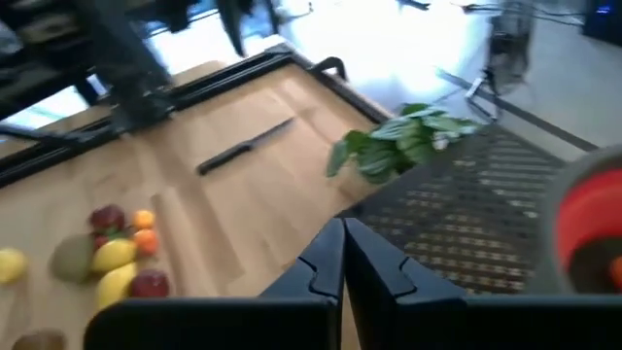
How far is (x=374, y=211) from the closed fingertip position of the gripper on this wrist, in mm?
187

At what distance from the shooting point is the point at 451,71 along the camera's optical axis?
84.06 inches

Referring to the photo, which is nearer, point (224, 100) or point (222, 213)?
point (222, 213)

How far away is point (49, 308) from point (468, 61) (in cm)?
246.8

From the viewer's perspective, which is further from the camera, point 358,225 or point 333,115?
point 333,115

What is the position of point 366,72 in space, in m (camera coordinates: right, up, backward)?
(0.360, 0.733, -2.263)

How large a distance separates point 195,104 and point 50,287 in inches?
16.89

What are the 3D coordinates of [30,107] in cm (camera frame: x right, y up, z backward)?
(-69.9, 16.3, -76.0)

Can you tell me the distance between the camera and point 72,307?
41.3 cm

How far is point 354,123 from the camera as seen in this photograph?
0.59 metres

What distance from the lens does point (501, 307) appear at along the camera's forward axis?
0.113ft

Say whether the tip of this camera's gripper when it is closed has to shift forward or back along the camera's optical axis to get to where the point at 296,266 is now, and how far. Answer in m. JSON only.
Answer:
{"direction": "back", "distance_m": 0.040}

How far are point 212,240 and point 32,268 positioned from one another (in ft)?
0.90

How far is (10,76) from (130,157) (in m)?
0.45

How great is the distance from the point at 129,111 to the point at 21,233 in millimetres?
286

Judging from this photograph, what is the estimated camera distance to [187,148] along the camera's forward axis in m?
0.61

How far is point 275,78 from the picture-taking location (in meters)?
0.74

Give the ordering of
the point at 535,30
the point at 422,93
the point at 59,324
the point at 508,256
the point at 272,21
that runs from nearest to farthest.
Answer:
the point at 508,256 < the point at 59,324 < the point at 422,93 < the point at 535,30 < the point at 272,21

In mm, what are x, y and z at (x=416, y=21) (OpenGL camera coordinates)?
(850, 1302, -2673)

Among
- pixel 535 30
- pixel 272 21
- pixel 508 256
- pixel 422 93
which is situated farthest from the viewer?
pixel 272 21

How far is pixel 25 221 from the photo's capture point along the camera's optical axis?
0.53 metres

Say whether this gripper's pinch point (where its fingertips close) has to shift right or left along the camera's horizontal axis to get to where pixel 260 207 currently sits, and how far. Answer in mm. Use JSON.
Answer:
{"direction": "left", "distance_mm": 97}

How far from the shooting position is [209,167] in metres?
0.55

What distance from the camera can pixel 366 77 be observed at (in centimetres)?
221.6

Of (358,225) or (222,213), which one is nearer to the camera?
(358,225)

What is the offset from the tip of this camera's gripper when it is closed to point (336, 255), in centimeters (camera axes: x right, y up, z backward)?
(-0.6, -0.1, 3.4)

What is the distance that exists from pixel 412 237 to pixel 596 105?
2.13 m
